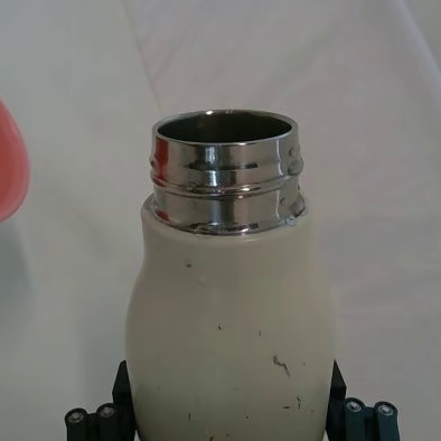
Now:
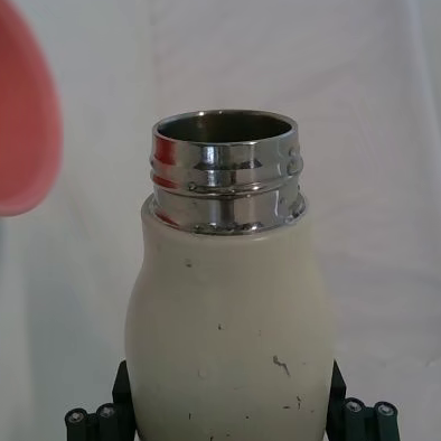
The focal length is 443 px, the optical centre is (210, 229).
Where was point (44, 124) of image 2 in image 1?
[10, 147]
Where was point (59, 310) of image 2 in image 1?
[96, 321]
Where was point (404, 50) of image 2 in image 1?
[384, 0]
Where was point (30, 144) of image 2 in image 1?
[2, 166]
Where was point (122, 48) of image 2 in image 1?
[115, 77]
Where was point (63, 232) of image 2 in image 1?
[86, 251]
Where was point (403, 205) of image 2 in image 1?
[421, 151]
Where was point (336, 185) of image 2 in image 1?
[348, 149]
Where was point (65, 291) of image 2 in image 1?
[99, 303]
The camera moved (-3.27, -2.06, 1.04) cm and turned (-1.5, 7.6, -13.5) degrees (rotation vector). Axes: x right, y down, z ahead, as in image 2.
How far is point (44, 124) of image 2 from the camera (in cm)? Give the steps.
In image 1: (10, 147)
Lens distortion: small
With the camera's turn undone = (10, 147) rotated by (1.5, -7.6, 13.5) degrees = (-38, 74)
Disparity in x = -38 - 44 = -82 px
Pixels from centre = -38 - 210 = -248 px
Depth = (focal length * move right - pixels from centre * move ahead) / disparity = (443 * (-3.27) - (-248) * 1.04) / (-82) = (-1448.61 - (-257.92)) / (-82) = -1190.69 / (-82) = 14.5 cm
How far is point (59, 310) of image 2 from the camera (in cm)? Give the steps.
In image 1: (96, 321)
Lens distortion: small
With the camera's turn undone = (96, 321) rotated by (1.5, -7.6, 13.5) degrees = (14, 276)
Disparity in x = 14 - 59 = -45 px
Pixels from centre = 14 - 210 = -196 px
Depth = (focal length * move right - pixels from centre * move ahead) / disparity = (443 * (-3.27) - (-196) * 1.04) / (-45) = (-1448.61 - (-203.84)) / (-45) = -1244.77 / (-45) = 27.7 cm
